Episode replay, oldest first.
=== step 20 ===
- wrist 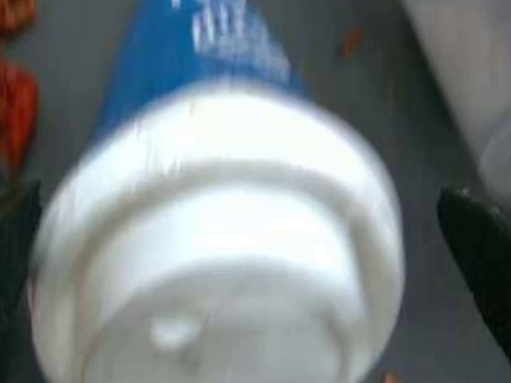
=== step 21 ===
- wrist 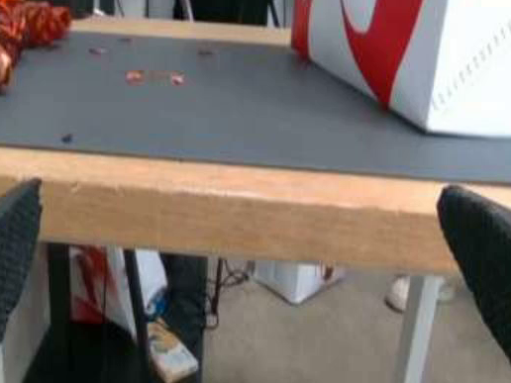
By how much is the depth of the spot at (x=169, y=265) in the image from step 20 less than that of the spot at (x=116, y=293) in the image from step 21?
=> 1129 mm
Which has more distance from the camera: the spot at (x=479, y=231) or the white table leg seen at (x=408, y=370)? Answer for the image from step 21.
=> the white table leg seen at (x=408, y=370)
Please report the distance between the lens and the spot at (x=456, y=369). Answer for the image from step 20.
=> 186 mm
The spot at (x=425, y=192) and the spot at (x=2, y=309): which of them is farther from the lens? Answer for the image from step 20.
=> the spot at (x=425, y=192)
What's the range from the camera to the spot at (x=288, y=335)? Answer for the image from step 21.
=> 1503 mm
